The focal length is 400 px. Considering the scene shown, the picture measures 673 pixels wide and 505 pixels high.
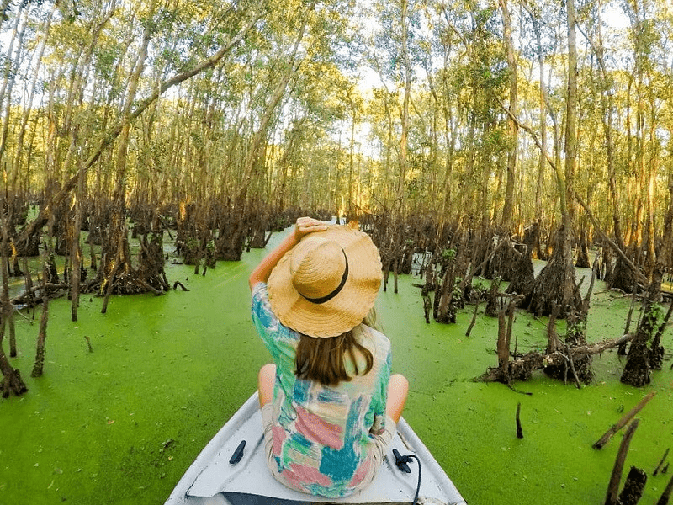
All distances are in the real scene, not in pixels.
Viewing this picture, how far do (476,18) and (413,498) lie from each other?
953 cm

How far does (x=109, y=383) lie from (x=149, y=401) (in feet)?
1.31

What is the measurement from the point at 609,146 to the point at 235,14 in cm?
799

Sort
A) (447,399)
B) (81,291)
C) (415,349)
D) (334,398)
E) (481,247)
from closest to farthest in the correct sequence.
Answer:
1. (334,398)
2. (447,399)
3. (415,349)
4. (81,291)
5. (481,247)

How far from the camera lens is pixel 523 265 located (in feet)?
18.5

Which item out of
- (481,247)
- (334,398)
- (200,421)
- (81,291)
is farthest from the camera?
(481,247)

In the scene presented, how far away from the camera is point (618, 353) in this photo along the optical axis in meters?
3.57

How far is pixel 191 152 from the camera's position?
1368 centimetres

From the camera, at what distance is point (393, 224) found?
27.1 ft

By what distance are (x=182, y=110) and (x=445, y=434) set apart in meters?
16.7

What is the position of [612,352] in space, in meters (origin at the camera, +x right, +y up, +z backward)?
(2.58, -0.93, -3.74)

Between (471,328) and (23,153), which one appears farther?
(23,153)

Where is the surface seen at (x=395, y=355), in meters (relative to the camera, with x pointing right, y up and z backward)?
(0.52, -0.91, -3.53)

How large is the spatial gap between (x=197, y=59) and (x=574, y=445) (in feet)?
26.8

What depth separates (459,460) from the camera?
2.06 m

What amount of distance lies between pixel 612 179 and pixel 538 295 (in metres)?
5.34

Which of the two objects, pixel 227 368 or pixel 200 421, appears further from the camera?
pixel 227 368

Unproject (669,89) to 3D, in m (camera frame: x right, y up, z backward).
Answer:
(8.09, 3.96, -9.75)

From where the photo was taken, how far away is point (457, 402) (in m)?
2.69

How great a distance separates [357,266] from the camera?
117 centimetres

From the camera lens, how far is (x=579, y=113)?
1402 cm

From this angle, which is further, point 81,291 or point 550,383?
point 81,291

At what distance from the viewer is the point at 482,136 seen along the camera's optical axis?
8344 mm
